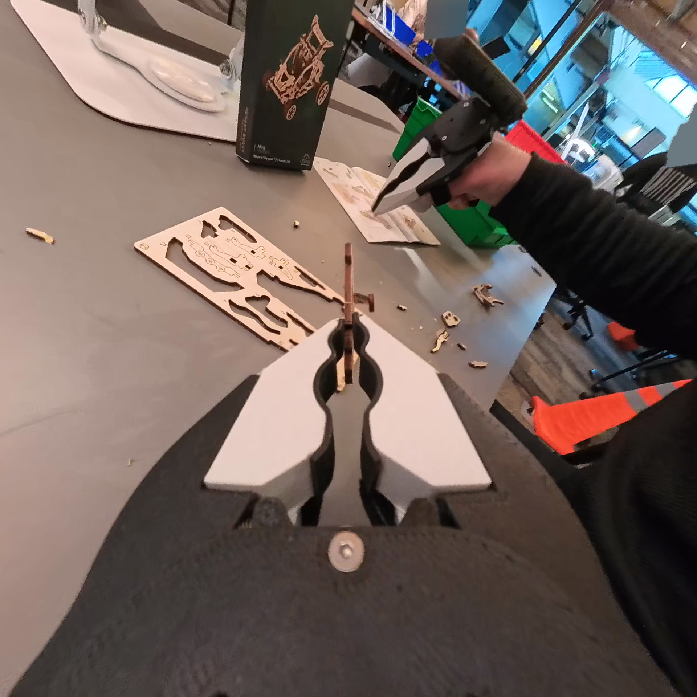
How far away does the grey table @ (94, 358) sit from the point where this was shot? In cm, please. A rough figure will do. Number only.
14

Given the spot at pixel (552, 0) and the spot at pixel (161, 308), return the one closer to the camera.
spot at pixel (161, 308)

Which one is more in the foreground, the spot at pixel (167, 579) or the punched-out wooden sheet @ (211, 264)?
spot at pixel (167, 579)

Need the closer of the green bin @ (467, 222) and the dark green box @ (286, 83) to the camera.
dark green box

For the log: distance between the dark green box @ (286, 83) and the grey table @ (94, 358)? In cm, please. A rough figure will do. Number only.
30

